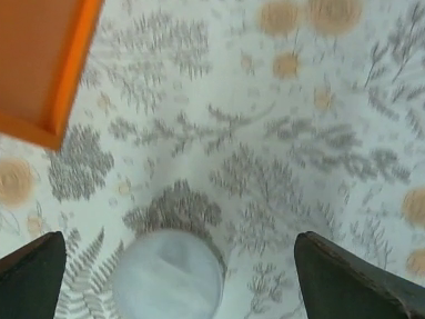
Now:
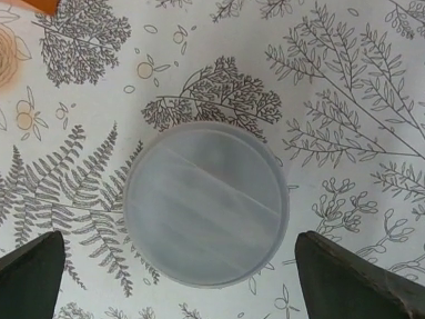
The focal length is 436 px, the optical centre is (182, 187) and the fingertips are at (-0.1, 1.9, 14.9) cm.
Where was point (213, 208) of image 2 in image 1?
[173, 287]
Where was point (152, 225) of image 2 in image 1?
[133, 300]
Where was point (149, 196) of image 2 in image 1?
[128, 280]
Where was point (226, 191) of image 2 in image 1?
[182, 276]
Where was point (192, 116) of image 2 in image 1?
[159, 221]
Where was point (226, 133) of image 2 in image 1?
[182, 235]
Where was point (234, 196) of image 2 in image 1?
[187, 279]
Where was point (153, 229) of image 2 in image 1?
[133, 303]
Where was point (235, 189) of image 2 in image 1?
[187, 274]
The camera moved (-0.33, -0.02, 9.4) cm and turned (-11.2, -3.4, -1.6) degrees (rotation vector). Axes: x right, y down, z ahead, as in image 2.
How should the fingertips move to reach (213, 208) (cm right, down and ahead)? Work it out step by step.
Same point in image 1: (173, 287)
Lens distortion: small
Corrected for the turn = (173, 287) rotated by (11.2, 3.4, 1.6) degrees = (197, 200)
Shift in x = 197 - 213 = -16 px
Pixels from centre = 197 - 182 = 15 px
Depth = (focal length * move right - pixels from centre * move ahead) / shift = (436 * (-0.33) - 15 * 9.4) / (-16) = (-143.88 - 141) / (-16) = -284.88 / (-16) = 17.8 cm
Right of the camera = (x - centre x) * depth / focal length = (213 - 182) * 17.8 / 436 = 1.3 cm
Down from the camera = (y - centre y) * depth / focal length = (208 - 187) * 17.8 / 436 = 0.9 cm
From the fingertips = (right, down, depth) - fingertips = (1.3, 0.9, 17.8) - (-0.1, 1.9, 14.9) = (1.4, -1.0, 2.9) cm
If I closed now, would that point be between the fingertips? no
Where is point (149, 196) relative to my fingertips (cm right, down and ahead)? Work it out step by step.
Same point in image 1: (128, 280)
Lens distortion: small
Corrected for the turn = (128, 280) rotated by (11.2, 3.4, 1.6) degrees = (154, 192)
Shift in x = 154 - 149 = 5 px, too small to triangulate
Depth by eye: about 18.0 cm
Right of the camera = (x - centre x) * depth / focal length = (149 - 182) * 18.0 / 436 = -1.4 cm
Down from the camera = (y - centre y) * depth / focal length = (196 - 187) * 18.0 / 436 = 0.4 cm
From the fingertips = (right, down, depth) - fingertips = (-1.4, 0.4, 18.0) - (-0.1, 1.9, 14.9) = (-1.3, -1.5, 3.1) cm
If I closed now, would that point be between the fingertips? no
